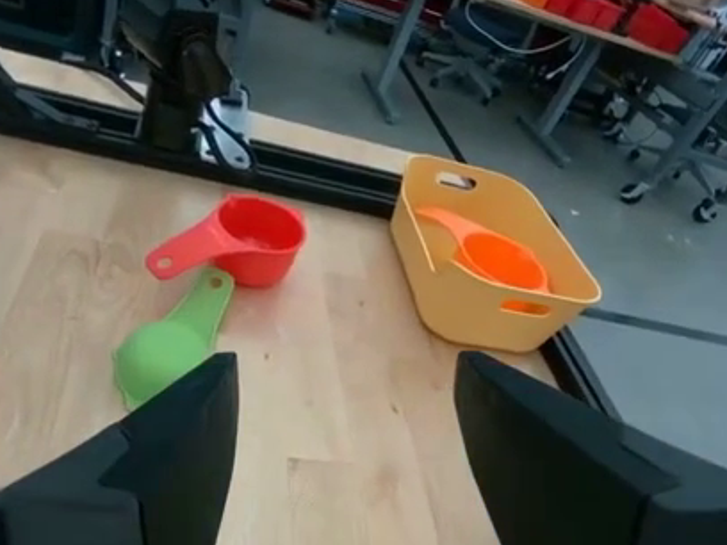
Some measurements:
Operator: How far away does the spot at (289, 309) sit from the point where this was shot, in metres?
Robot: 0.461 metres from the camera.
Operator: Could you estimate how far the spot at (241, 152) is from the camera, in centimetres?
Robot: 57.3 centimetres or so.
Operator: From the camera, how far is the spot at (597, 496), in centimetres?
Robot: Maybe 6.8 centimetres.
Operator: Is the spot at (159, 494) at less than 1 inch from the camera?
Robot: No.
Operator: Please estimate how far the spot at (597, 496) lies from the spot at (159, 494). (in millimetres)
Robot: Close to 49 millimetres.
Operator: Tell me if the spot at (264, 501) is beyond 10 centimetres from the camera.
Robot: Yes.
